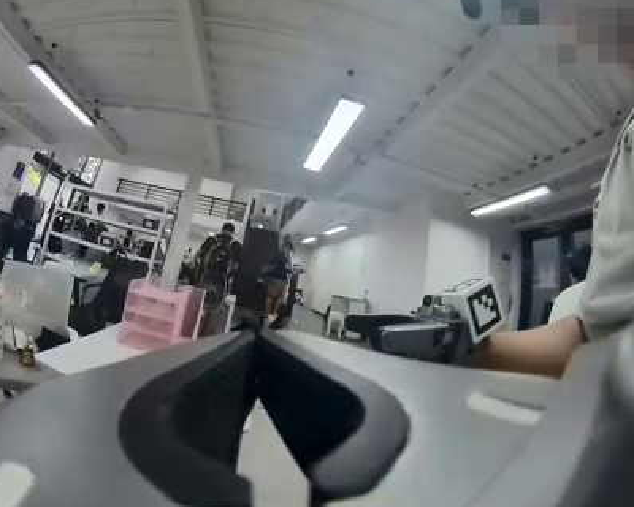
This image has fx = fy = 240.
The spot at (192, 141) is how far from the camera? 294 cm.
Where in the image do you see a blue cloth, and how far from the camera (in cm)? Not in the image.
